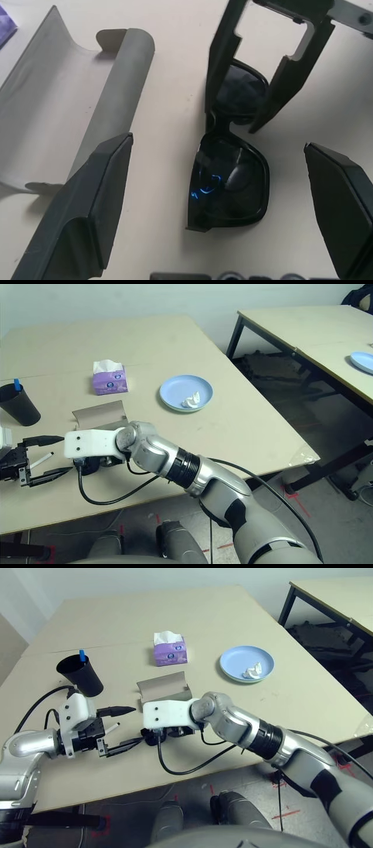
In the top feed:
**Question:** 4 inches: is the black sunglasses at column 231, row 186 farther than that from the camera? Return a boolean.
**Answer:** True

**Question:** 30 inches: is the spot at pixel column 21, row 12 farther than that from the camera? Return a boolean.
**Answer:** False

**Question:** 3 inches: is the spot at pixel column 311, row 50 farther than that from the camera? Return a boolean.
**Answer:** True

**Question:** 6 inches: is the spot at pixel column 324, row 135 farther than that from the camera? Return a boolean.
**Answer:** True

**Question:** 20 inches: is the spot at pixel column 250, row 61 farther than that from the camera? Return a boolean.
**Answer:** False

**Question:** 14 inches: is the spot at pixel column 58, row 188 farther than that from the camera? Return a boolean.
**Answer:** False

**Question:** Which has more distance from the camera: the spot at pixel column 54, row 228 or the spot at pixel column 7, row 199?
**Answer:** spot at pixel column 7, row 199

